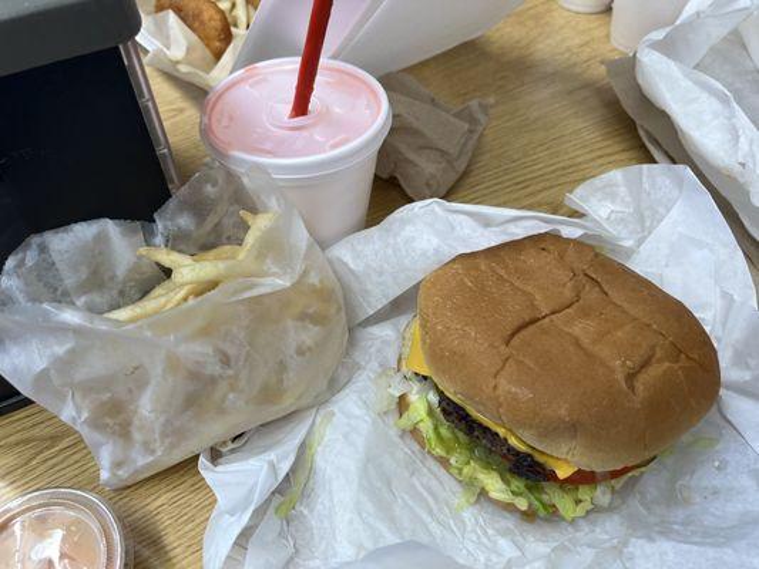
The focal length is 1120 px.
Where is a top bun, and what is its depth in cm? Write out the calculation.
Location: (567, 350)
Opposite edges: (419, 293), (709, 407)
Size in pixels = √((709 − 419)² + (407 − 293)²) = 312 px
True size ≈ 11.5 cm
Depth = focal length × true size ÷ size in pixels = 1120 × 11.5 ÷ 312 = 41.3 cm
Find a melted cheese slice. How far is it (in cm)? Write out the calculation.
Location: (503, 431)
Opposite edges: (409, 350), (567, 477)
Size in pixels = √((567 − 409)² + (477 − 350)²) = 203 px
True size ≈ 7.9 cm
Depth = focal length × true size ÷ size in pixels = 1120 × 7.9 ÷ 203 = 43.6 cm
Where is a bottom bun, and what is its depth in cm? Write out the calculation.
Location: (446, 463)
Opposite edges: (398, 408), (533, 519)
Size in pixels = √((533 − 398)² + (519 − 408)²) = 175 px
True size ≈ 6.9 cm
Depth = focal length × true size ÷ size in pixels = 1120 × 6.9 ÷ 175 = 44.2 cm
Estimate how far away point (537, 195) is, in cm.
52.1
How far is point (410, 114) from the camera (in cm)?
51.5
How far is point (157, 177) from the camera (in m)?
0.427
